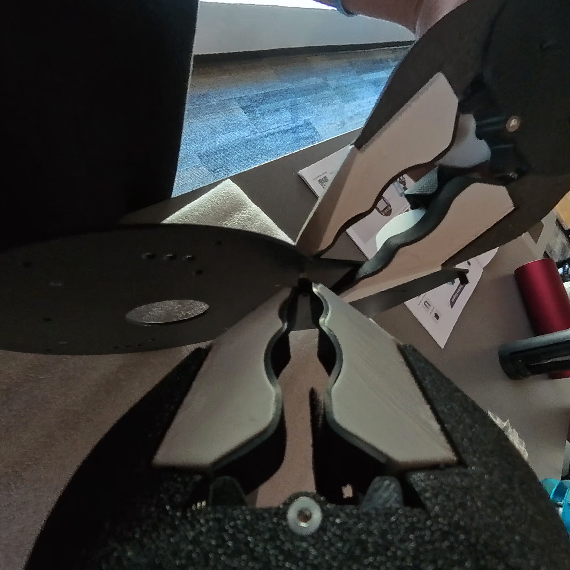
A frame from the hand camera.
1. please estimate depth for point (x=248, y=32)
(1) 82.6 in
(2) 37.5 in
(1)
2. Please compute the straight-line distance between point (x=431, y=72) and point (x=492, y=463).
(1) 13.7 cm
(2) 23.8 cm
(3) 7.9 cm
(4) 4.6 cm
(1)
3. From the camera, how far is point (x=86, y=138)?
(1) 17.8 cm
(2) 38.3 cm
(1)
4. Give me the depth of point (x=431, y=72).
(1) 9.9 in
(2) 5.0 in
(2)
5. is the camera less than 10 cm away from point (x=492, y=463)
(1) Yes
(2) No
(1)
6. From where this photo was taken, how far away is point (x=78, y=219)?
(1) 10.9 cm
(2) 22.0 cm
(2)
